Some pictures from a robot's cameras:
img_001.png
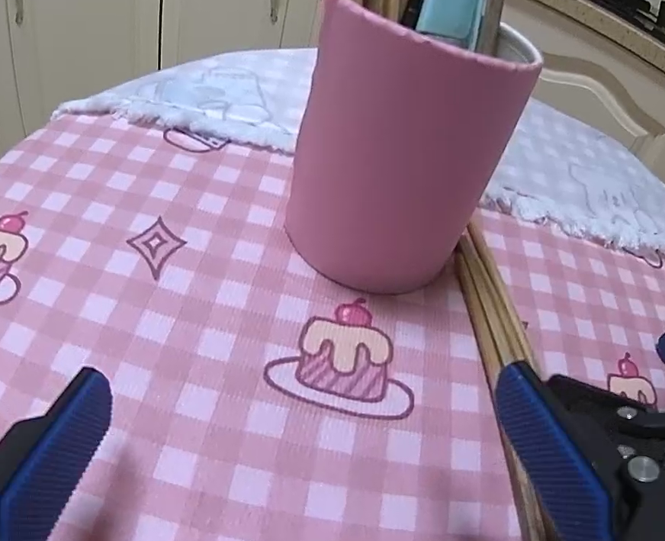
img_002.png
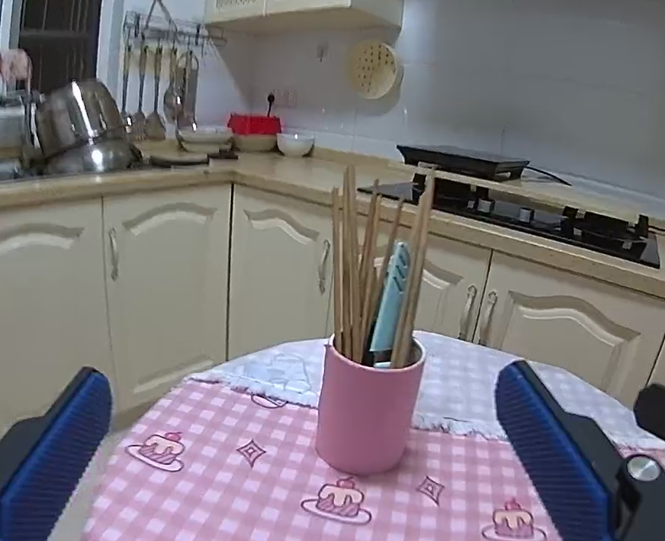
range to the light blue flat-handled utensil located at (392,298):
407 mm.
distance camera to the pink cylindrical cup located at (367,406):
357 mm.
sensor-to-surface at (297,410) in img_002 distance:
462 mm.
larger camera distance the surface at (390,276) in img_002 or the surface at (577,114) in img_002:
The surface at (577,114) in img_002.
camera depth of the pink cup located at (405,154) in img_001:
150 mm.
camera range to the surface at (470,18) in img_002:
1367 mm.
